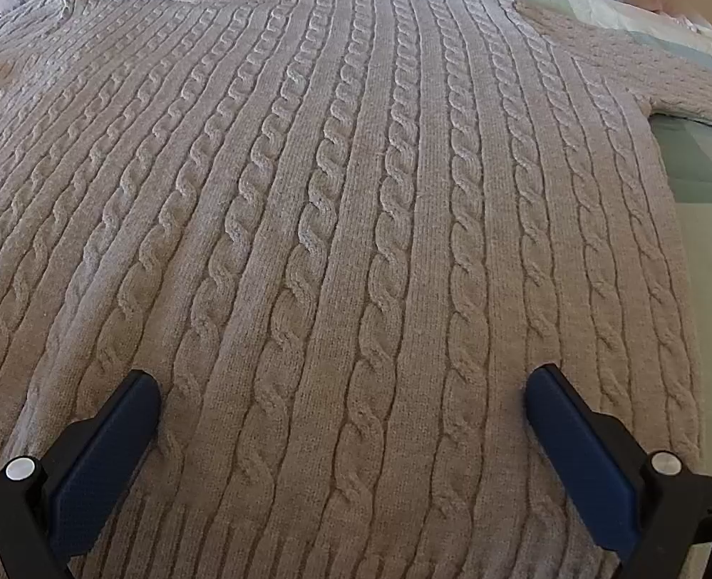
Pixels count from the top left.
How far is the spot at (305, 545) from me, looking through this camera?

About 3.6 in.

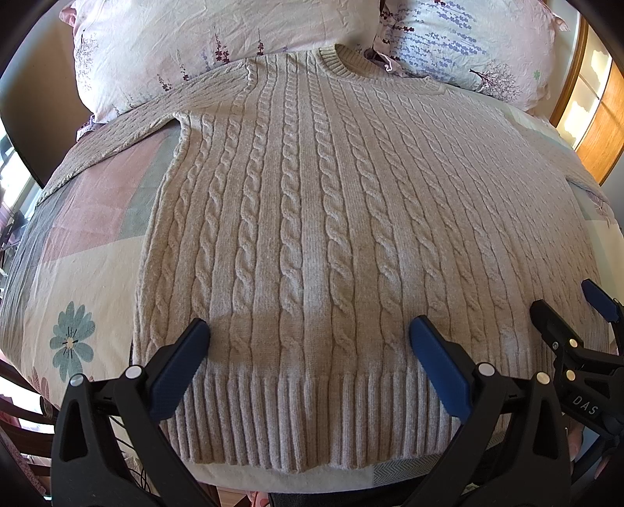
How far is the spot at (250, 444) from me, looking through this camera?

About 3.1 in.

